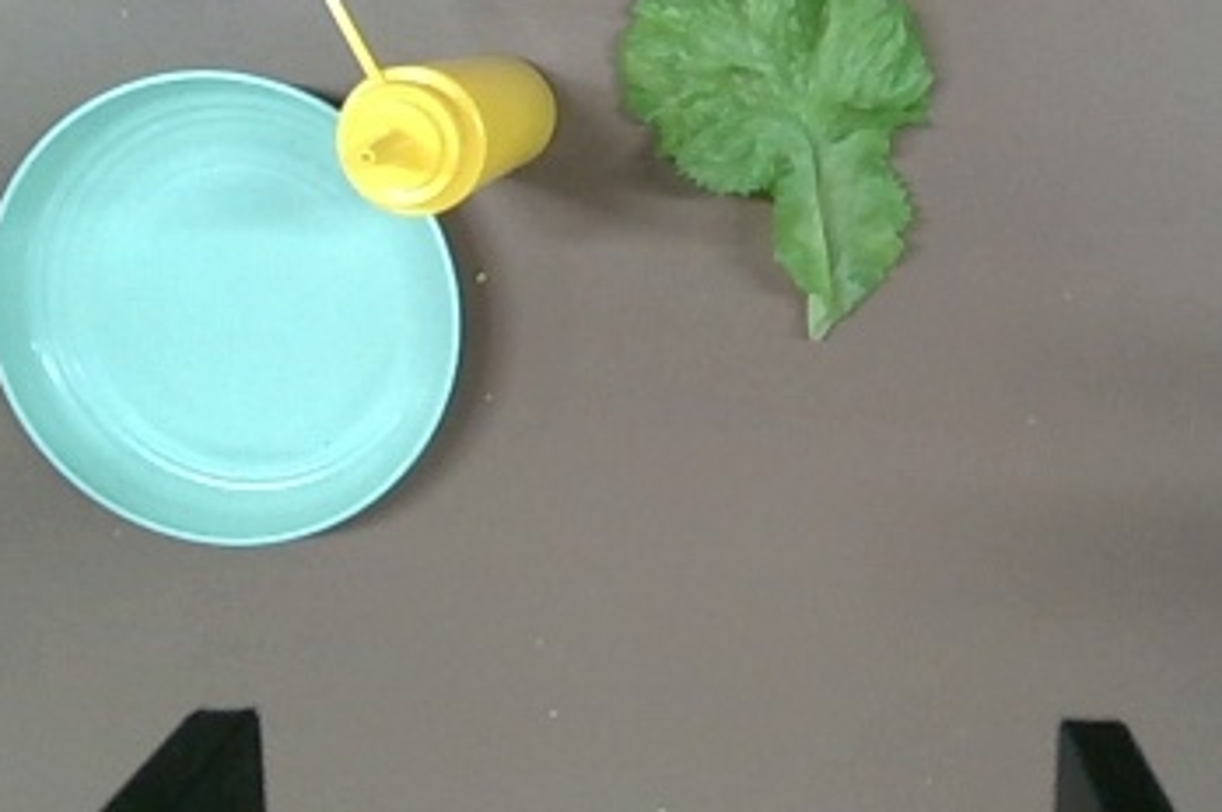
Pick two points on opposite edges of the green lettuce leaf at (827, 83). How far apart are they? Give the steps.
Physical size ≈ 10.8 cm
Opposite edges: (700, 187), (912, 15)
Size in the image = √((912 − 700)² + (187 − 15)²) = 273 px
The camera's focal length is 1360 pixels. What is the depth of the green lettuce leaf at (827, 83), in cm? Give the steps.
Depth = focal length × physical size / size in the image = 1360 × 10.8 / 273 = 53.8 cm
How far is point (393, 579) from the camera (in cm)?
59.6
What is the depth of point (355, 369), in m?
0.574
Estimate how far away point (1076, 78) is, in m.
0.553
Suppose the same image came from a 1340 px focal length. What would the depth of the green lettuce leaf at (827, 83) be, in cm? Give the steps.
Depth = focal length × physical size / size in the image = 1340 × 10.8 / 273 = 53.0 cm
